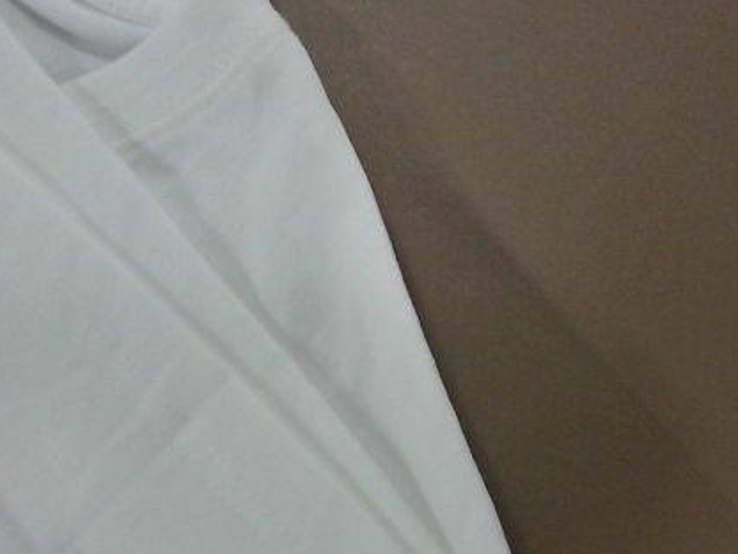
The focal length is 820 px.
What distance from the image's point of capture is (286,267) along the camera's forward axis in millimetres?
201

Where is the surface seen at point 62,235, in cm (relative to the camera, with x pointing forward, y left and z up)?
(21.0, 7.5, 1.0)

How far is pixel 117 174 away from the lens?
0.21 metres

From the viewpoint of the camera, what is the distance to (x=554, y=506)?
190 mm

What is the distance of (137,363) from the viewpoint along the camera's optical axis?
202mm

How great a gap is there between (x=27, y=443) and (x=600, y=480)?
0.14m

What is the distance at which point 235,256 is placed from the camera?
0.20m

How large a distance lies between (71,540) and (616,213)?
0.15 m

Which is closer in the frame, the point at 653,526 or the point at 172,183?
the point at 653,526

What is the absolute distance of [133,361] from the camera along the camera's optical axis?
203 millimetres

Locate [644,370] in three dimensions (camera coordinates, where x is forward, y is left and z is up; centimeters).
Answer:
(19.0, -6.5, -2.2)

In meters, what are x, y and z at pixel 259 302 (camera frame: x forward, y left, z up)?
(0.200, 0.026, -0.006)

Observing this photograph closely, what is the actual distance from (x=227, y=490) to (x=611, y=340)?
96 millimetres

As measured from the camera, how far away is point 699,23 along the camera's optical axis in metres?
0.20

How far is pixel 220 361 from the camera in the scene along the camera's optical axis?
0.649 feet

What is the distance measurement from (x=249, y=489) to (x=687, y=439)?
0.10 meters

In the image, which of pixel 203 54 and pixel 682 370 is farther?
pixel 203 54

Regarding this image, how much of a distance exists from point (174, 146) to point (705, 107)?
132 millimetres

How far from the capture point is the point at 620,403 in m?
0.19

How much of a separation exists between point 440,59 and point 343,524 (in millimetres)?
115
